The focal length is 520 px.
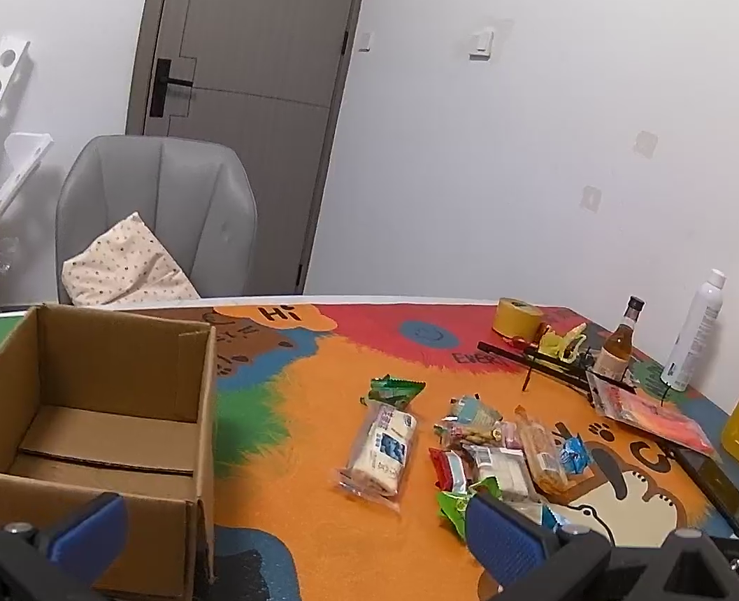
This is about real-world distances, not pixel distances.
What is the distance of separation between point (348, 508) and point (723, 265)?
3.037ft

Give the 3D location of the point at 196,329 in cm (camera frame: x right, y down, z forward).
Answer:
(-13.8, 2.2, 40.1)

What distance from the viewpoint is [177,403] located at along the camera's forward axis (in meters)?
0.418

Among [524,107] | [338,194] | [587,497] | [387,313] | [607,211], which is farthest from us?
[338,194]

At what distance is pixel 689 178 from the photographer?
944 millimetres

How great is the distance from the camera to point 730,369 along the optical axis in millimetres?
860

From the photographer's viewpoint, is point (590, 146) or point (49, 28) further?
point (49, 28)

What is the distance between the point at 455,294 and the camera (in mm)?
1581

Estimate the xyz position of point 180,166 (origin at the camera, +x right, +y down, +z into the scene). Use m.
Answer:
(-0.441, -0.331, 1.168)

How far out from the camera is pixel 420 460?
0.476 m

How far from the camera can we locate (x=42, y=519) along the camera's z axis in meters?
0.207

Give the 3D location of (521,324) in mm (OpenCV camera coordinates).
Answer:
(251, 34, 833)

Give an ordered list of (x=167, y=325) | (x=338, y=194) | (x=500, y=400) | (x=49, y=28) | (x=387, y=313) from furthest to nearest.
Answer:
(x=338, y=194) → (x=49, y=28) → (x=387, y=313) → (x=500, y=400) → (x=167, y=325)

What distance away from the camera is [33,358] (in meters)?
0.361

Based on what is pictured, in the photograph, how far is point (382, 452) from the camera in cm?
42.8

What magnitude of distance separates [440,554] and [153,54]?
1.958 m

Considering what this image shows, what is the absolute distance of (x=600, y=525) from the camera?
17.38 inches

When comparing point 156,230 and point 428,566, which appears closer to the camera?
point 428,566

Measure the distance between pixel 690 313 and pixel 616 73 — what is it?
2.002 feet

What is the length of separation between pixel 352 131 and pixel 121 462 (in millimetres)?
1929

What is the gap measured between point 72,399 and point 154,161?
0.900 metres

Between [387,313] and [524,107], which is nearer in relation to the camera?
[387,313]

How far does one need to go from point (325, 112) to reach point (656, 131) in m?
1.493
